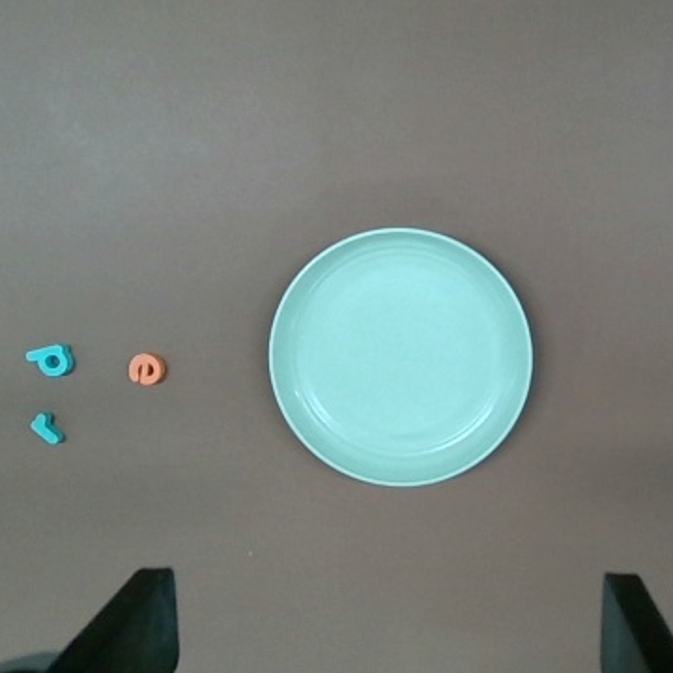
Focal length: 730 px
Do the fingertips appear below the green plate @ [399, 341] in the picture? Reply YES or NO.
YES.
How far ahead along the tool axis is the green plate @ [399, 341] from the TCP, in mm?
404 mm.
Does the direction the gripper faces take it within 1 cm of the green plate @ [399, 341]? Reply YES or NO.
NO.
